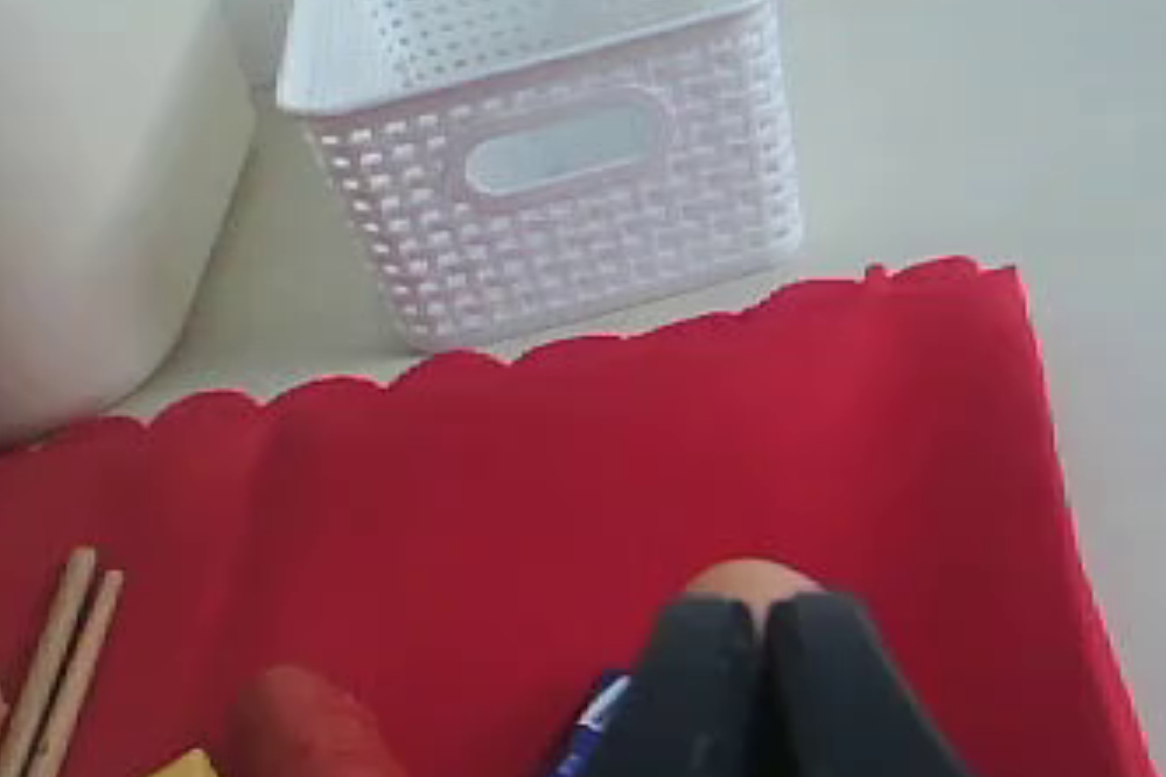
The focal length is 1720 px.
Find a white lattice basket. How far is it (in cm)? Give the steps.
Location: (537, 92)
Endpoints: (312, 135), (774, 17)
Size in the image = sqrt((774 - 312)^2 + (135 - 17)^2) = 477 px
Actual size: about 13.0 cm
Depth = focal length * actual size / size in the image = 1720 * 13.0 / 477 = 46.9 cm
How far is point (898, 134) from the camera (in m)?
0.575
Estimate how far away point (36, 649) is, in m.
0.428
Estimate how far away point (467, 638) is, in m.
0.405
